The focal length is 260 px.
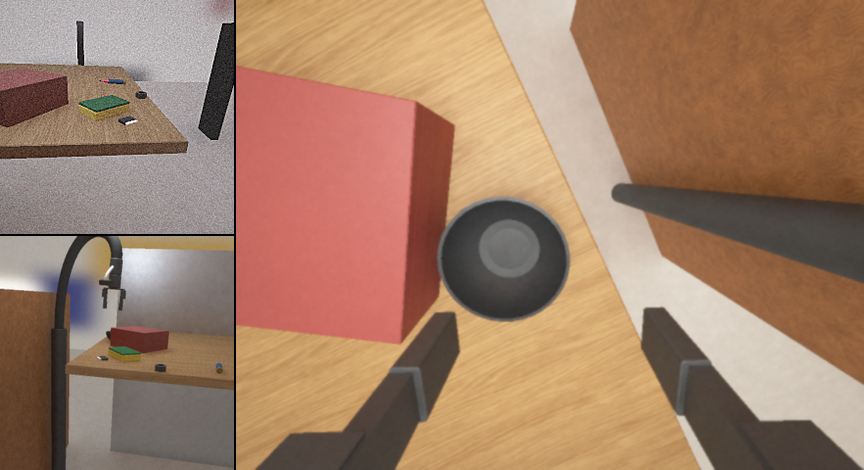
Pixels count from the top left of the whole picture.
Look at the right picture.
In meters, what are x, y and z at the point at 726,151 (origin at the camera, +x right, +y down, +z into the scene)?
(0.364, -0.174, 0.548)

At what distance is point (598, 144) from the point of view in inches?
45.45

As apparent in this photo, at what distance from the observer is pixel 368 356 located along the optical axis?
28.4 centimetres

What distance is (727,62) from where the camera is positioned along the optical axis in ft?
1.474

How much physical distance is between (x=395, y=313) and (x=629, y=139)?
39.23 inches

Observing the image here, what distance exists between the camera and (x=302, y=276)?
18.0 cm

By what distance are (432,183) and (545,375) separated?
0.778 feet

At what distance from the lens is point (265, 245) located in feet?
0.570

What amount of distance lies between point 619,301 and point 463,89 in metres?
0.255

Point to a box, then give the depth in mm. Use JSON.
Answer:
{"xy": [337, 207], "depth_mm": 171}

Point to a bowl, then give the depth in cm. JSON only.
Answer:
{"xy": [503, 258], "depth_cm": 26.4}

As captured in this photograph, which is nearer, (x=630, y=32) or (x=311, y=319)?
(x=311, y=319)

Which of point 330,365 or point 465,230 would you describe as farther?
point 330,365

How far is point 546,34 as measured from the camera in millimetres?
1053

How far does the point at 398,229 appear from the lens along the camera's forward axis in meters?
0.176

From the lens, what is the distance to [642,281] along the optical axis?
4.291 feet

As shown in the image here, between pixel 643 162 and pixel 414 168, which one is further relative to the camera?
pixel 643 162

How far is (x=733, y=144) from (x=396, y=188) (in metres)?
0.595

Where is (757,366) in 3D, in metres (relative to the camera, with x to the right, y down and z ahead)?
(1.143, 0.725, 1.456)
